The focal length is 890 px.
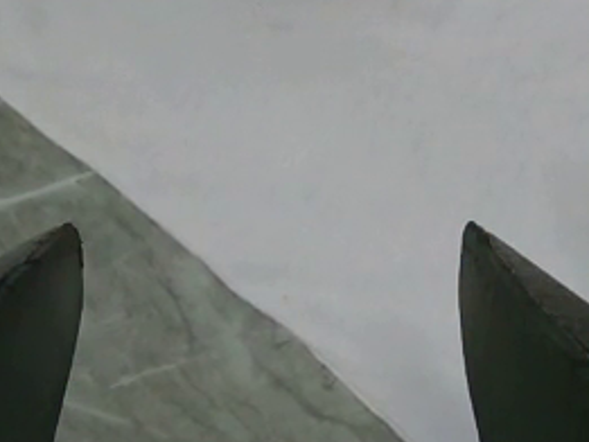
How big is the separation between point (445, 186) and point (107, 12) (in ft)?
0.444

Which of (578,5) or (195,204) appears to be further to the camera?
(195,204)

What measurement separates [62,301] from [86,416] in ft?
0.702

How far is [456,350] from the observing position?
277 mm

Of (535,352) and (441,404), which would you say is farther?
(441,404)

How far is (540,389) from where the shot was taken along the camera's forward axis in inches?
3.89

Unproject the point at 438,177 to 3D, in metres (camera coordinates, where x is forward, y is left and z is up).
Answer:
(0.273, -0.044, 0.014)

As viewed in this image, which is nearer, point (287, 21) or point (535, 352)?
point (535, 352)

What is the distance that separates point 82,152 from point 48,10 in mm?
54

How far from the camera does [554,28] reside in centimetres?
25.4

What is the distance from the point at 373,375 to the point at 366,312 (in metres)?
0.020

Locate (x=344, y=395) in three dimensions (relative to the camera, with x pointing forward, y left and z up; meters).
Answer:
(0.296, -0.016, -0.057)

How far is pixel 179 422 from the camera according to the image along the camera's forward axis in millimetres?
324

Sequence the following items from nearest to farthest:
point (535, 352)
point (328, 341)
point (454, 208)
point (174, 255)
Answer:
point (535, 352), point (454, 208), point (328, 341), point (174, 255)

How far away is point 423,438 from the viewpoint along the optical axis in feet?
0.936

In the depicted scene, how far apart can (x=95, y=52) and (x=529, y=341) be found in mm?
244

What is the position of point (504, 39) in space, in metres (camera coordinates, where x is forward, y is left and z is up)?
(0.260, -0.062, 0.054)

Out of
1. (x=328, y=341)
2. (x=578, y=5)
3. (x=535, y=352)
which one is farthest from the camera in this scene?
(x=328, y=341)

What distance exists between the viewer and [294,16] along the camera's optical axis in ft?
0.934

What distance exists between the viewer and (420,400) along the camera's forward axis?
0.283 m

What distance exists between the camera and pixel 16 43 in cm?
32.8

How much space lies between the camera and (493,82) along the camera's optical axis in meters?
0.263

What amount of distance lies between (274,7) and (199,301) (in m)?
0.105
